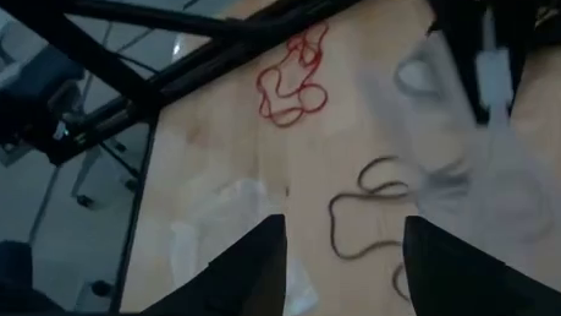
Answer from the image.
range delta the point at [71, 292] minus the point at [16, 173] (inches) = -39.6
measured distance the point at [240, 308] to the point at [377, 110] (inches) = 14.4
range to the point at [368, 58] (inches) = 17.7
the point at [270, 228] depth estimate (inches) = 3.7
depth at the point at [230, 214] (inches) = 17.6
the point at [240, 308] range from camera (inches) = 2.4
